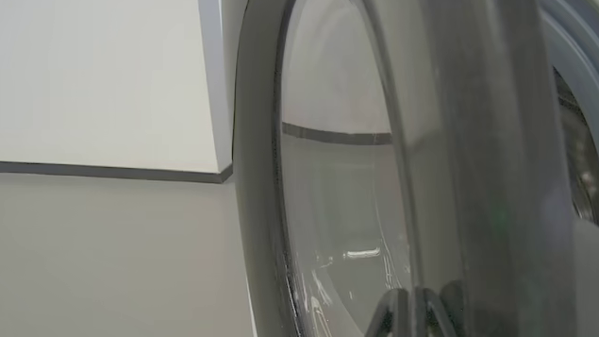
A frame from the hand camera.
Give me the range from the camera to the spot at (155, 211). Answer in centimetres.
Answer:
Estimated at 138.8 cm.
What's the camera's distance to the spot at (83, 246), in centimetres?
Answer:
It's 119.6 cm away.
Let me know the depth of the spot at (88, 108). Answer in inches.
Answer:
It's 62.2 in away.
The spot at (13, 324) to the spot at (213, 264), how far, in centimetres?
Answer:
~37.7 cm
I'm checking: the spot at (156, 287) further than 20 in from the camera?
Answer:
yes
